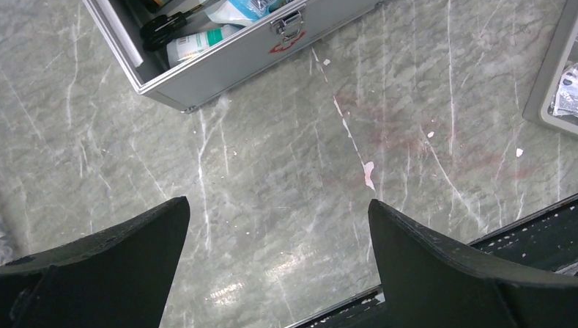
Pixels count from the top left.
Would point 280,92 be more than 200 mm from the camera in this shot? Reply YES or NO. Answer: YES.
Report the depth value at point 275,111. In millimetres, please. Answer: Around 351 mm.
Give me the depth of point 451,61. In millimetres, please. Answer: Around 354 mm.
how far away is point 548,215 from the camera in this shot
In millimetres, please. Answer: Around 362 mm.
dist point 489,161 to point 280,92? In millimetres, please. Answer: Around 252 mm.
